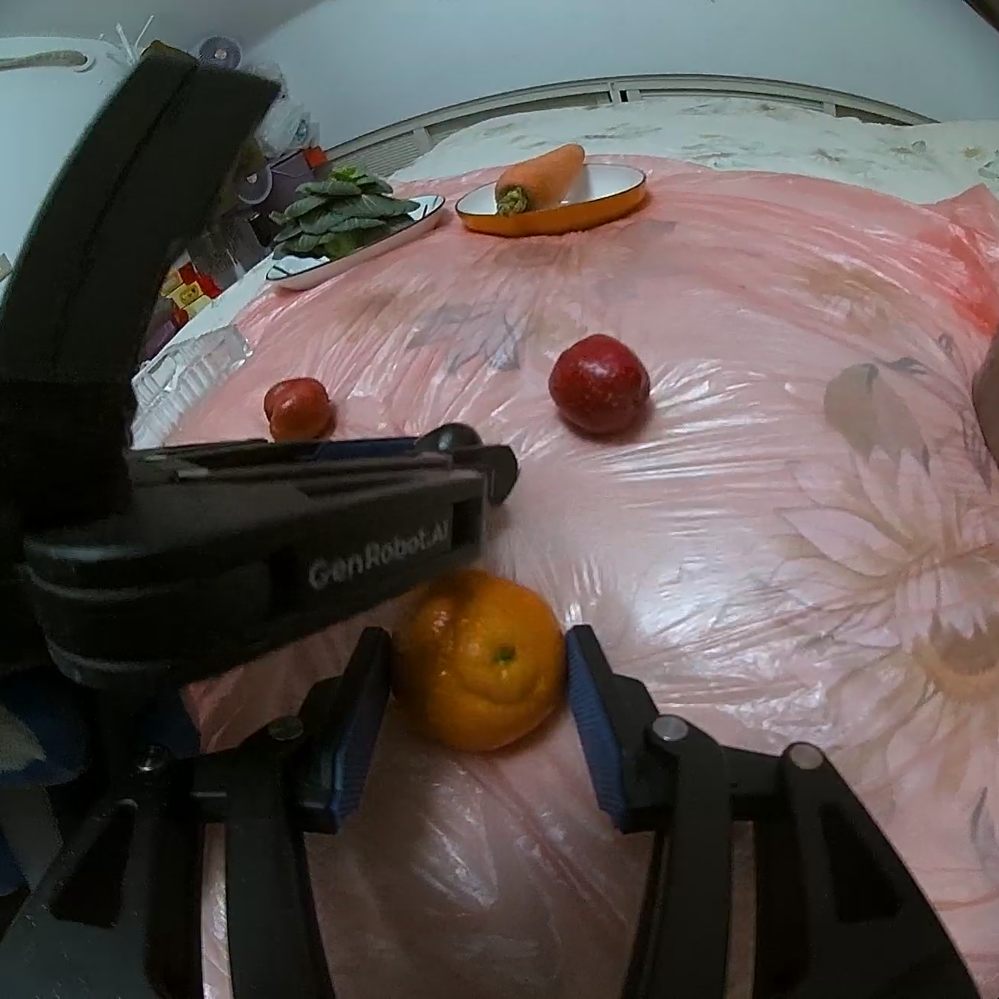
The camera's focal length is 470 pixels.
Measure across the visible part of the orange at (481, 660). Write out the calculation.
Real size: about 3.8 cm
Opposite edges: (397, 666), (564, 656)
Size in the image = sqrt((564 - 397)^2 + (666 - 656)^2) = 167 px
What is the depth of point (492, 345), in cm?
20.9
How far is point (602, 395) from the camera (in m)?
0.147
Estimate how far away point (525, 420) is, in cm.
17.3
